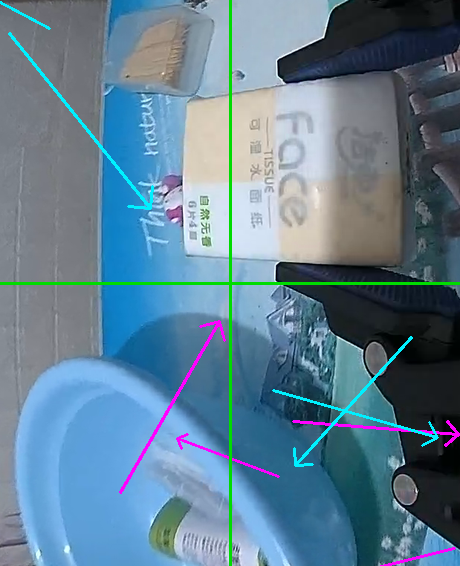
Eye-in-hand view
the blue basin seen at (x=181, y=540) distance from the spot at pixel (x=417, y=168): 23.5 cm
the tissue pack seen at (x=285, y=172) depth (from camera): 11.1 cm
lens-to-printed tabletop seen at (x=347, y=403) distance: 22.6 cm
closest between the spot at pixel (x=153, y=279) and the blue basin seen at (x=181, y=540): The blue basin seen at (x=181, y=540)
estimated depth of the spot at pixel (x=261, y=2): 25.3 cm
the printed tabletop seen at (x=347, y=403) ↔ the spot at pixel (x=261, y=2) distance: 24.6 cm
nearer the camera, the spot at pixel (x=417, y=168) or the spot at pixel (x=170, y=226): The spot at pixel (x=417, y=168)
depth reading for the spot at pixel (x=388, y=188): 10.1 cm
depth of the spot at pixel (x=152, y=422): 29.7 cm
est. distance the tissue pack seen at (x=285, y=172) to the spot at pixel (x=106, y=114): 32.1 cm
